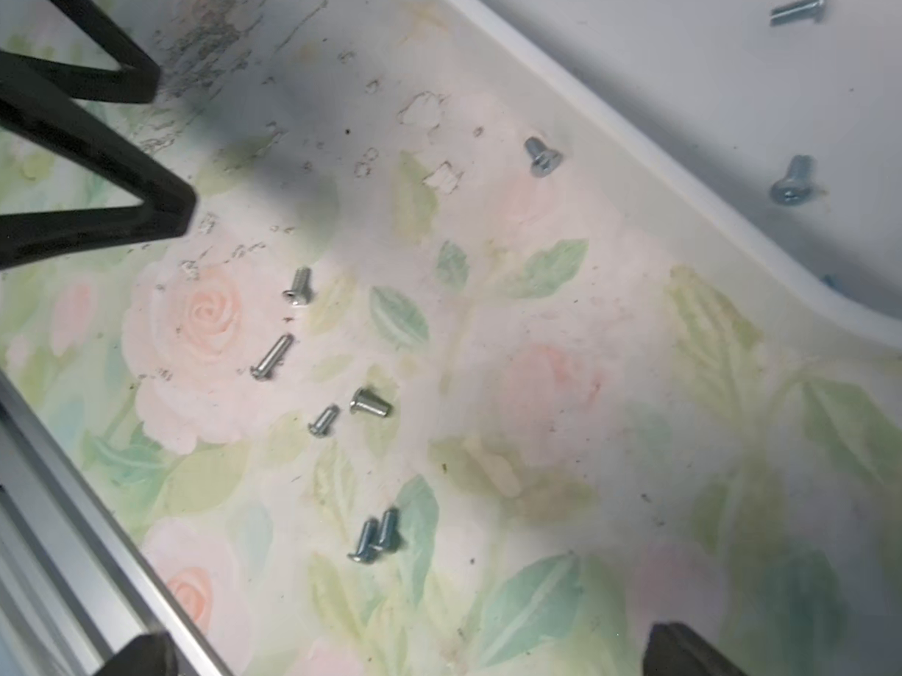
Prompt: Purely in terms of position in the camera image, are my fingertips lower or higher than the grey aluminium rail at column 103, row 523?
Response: Lower

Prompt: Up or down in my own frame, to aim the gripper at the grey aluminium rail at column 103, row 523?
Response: Down

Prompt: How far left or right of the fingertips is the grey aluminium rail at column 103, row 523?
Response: Left 15.9 cm

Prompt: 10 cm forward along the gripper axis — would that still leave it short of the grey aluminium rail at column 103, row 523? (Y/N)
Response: Y

